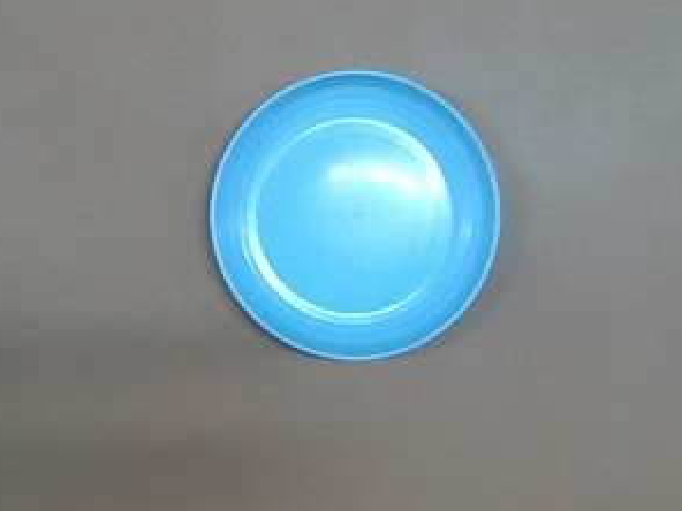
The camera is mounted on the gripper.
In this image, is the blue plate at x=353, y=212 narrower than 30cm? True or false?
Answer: True.
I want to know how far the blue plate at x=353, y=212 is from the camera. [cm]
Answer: That's 62.9cm.
